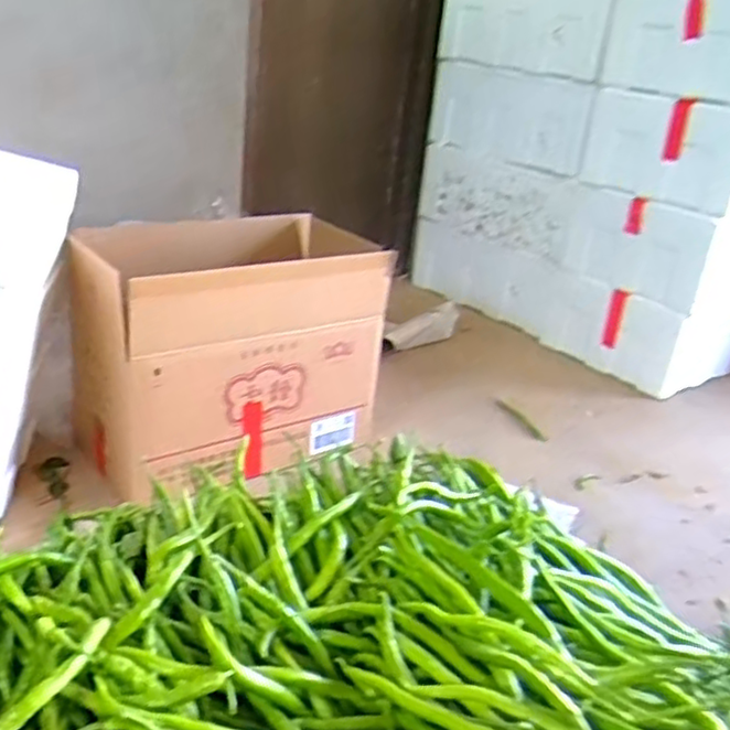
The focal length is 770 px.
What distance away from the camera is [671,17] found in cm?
161.2

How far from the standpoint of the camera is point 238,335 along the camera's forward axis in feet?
4.358

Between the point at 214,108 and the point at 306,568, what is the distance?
52.49 inches

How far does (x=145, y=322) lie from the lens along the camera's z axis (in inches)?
47.64

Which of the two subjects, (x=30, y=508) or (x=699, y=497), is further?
(x=699, y=497)

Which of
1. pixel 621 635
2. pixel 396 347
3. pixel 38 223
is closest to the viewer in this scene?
pixel 621 635

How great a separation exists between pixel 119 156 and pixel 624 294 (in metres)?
1.247

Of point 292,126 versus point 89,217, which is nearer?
point 89,217

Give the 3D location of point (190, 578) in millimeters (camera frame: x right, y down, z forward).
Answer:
(-186, 227, 818)

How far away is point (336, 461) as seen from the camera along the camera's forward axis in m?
1.026

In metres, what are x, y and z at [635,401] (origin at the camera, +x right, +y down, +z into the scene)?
(0.692, 0.094, 1.969)

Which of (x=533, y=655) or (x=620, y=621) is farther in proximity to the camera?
(x=620, y=621)

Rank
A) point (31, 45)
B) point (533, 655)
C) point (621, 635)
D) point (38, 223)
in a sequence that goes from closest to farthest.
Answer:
point (533, 655) < point (621, 635) < point (38, 223) < point (31, 45)

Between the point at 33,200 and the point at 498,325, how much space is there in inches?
54.07

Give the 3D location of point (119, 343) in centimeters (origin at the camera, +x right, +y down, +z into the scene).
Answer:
(-39.3, -3.4, 123.5)

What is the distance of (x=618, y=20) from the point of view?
1.706 meters

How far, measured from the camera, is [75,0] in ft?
5.337

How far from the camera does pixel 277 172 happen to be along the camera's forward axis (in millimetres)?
2199

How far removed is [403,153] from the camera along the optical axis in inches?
92.53

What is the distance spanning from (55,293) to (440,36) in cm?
133.4

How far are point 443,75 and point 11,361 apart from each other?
155.2cm

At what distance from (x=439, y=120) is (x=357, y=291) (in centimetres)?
101.5

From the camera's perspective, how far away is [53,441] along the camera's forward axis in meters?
1.495
